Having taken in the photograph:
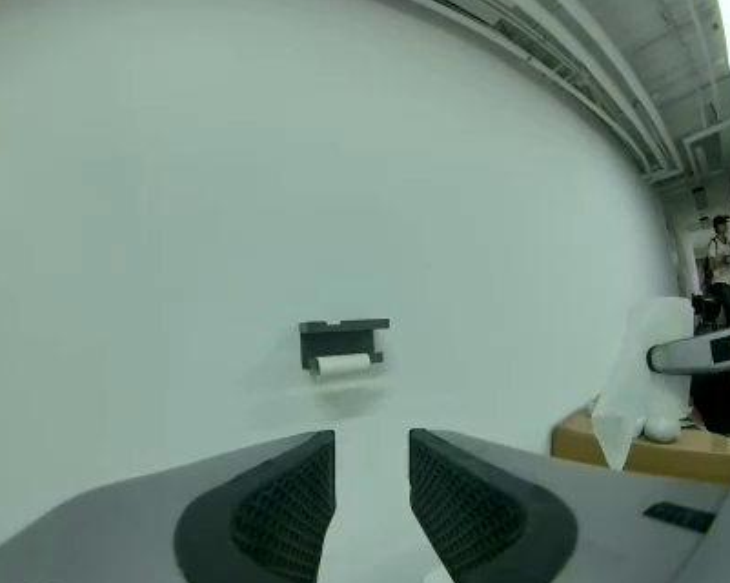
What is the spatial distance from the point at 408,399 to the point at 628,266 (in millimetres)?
1956

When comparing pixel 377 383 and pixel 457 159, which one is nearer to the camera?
pixel 377 383

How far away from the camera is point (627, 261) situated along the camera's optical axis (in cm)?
145.6

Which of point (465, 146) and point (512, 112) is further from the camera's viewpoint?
point (512, 112)

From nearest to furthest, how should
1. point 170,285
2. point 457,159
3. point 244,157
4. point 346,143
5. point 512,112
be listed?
point 170,285 < point 244,157 < point 346,143 < point 457,159 < point 512,112

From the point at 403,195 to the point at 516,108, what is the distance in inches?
38.27

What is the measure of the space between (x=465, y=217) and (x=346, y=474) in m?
0.813

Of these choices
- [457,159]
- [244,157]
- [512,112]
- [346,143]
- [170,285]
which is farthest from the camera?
[512,112]

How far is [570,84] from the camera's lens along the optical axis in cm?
138.8

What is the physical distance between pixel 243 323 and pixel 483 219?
0.792 m

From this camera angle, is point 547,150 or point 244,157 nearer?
point 244,157

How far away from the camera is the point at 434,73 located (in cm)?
90.6

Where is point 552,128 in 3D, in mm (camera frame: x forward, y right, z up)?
(1239, 1059, 938)

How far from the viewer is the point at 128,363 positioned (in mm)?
453

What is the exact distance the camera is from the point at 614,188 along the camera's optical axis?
5.096ft

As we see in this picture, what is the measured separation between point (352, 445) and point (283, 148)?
0.752m

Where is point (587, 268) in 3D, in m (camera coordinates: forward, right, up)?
(1.149, 1.119, 0.119)

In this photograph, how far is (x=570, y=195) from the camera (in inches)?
46.44

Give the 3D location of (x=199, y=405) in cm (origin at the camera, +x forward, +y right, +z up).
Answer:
(49.8, -34.5, -23.5)

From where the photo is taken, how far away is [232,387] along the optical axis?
52.8cm

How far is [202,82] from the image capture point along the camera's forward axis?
1.877 ft

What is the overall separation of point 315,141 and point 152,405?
733mm

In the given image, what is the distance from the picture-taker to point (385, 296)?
679 millimetres
